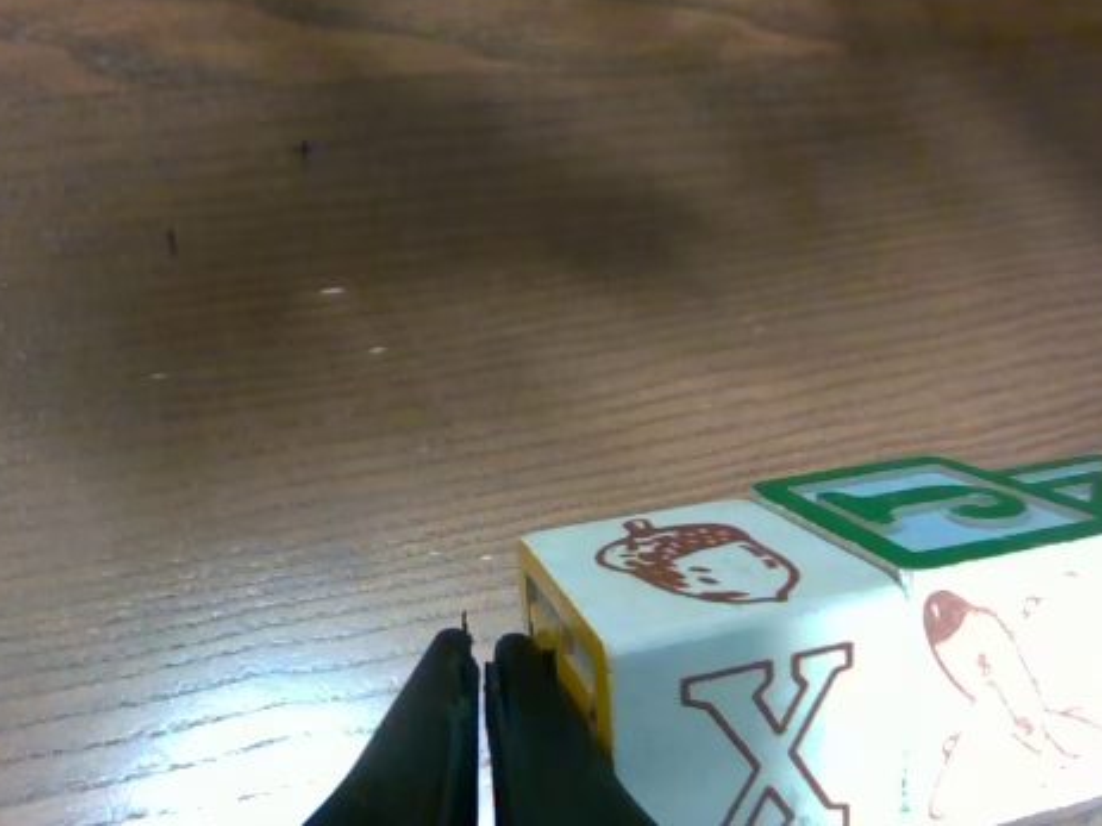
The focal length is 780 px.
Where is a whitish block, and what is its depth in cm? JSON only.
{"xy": [717, 624], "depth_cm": 8.0}
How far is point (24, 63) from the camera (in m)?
0.172
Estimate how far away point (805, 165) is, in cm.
22.2
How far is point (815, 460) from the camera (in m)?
0.218
